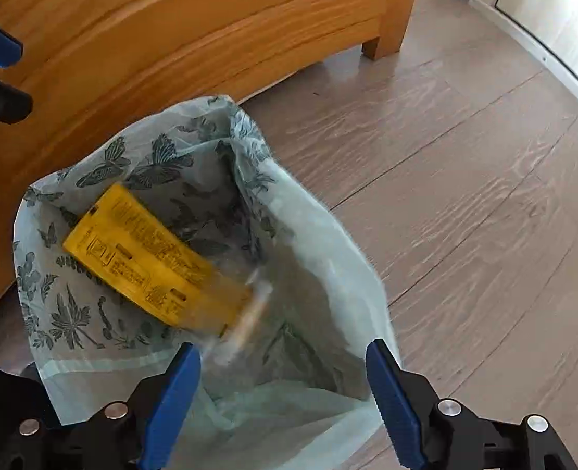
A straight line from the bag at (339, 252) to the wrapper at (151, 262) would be 20 cm long.
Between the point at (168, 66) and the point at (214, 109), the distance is 13 cm.
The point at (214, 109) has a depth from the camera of 22 cm.
